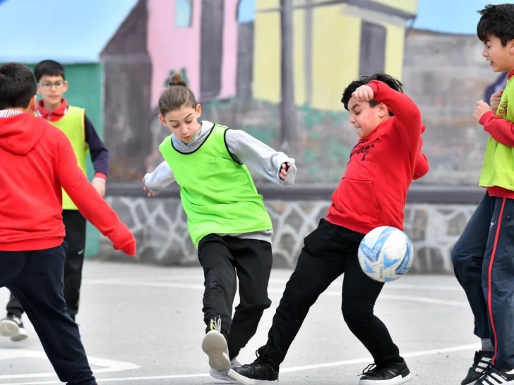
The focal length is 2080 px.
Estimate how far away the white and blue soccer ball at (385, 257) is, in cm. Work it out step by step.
Edge pixels: (384, 225), (384, 282)
Actual size ≈ 29.7 cm
Apparent size = 282 − 225 = 57 px
Distance = focal length × actual size / apparent size = 2080 × 29.7 / 57 = 1083.8 cm
